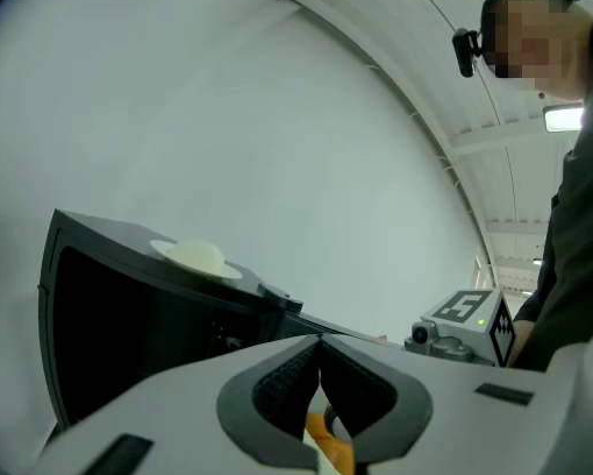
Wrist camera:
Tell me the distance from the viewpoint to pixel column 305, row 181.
822 millimetres
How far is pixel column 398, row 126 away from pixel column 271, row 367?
1638 millimetres
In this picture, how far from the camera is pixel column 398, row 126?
1133 millimetres
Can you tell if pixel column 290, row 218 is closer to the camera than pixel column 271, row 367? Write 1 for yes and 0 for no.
0
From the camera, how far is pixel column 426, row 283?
1280 millimetres
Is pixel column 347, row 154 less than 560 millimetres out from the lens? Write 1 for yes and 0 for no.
0
